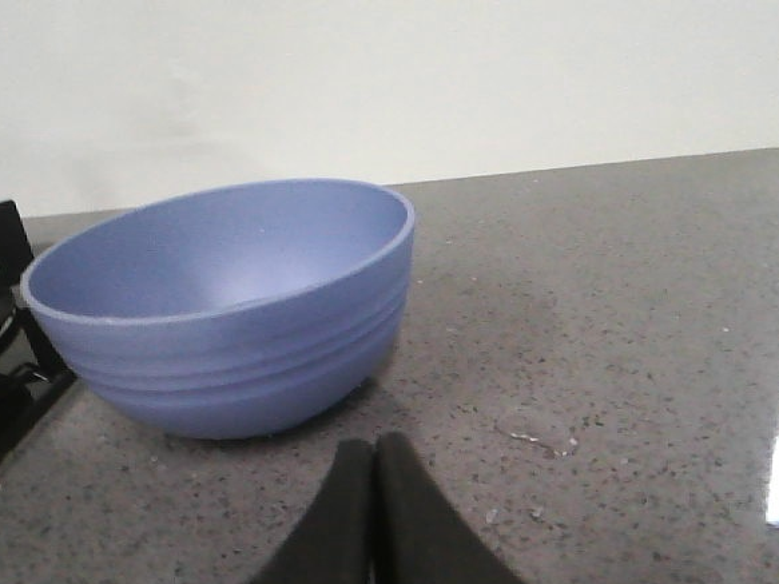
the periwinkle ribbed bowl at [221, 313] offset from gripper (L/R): left: 2 in
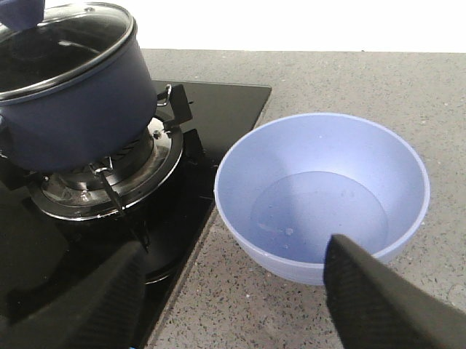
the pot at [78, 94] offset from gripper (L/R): left: 5 in
